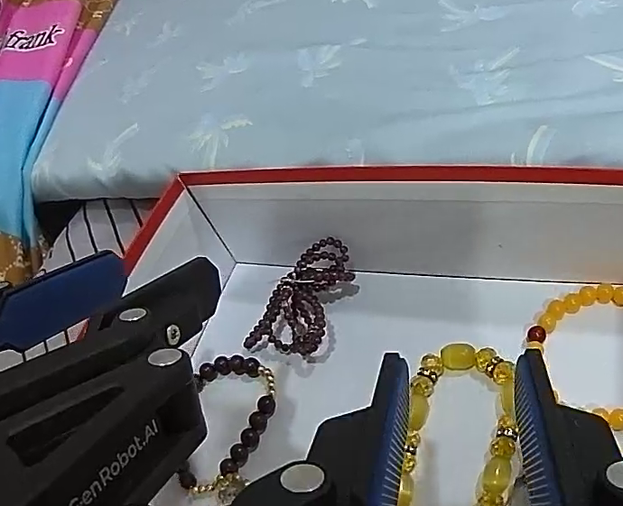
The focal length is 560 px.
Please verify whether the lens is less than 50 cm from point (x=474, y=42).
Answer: yes
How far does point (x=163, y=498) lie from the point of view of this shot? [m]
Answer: roughly 0.224 m
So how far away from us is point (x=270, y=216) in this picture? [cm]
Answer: roughly 25.7 cm
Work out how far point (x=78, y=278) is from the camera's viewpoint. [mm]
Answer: roughly 174 mm
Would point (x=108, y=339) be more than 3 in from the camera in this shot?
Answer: yes
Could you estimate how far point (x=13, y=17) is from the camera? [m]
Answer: roughly 0.507 m
